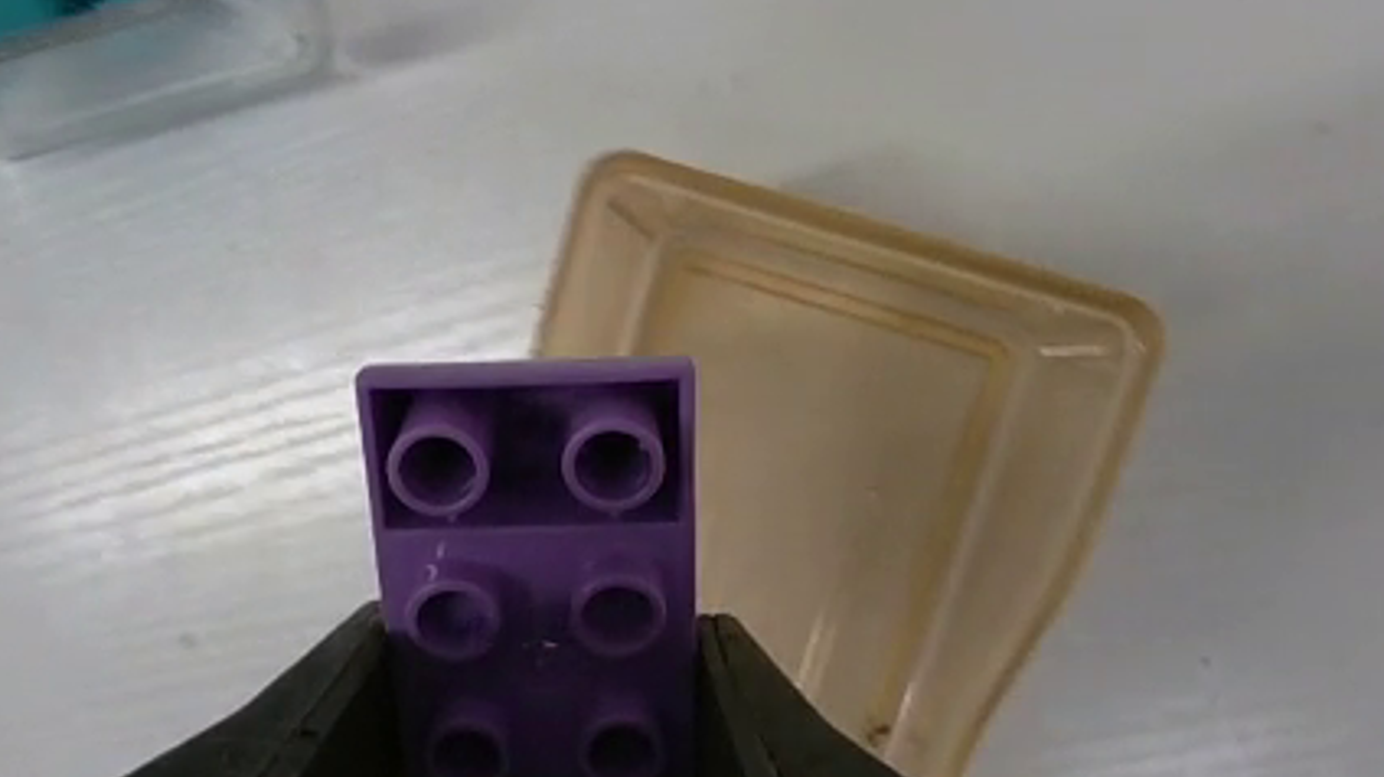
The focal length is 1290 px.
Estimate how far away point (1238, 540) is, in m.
0.228
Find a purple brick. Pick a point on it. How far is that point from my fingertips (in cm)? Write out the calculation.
Where the fingertips would meet: at (549, 642), depth: about 14.9 cm
Purple brick: at (530, 484), depth: about 12.9 cm
Forward = object depth - fingertip depth = 12.9 - 14.9 = -2.0 cm
Right of the fingertips: about -0.1 cm
Down from the fingertips: about -1.8 cm
Distance = sqrt(forward^2 + right^2 + down^2) = sqrt((-2.0)^2 + (-0.1)^2 + (-1.8)^2) = 2.7 cm
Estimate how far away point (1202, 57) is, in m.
0.220
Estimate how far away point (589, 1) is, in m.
0.235
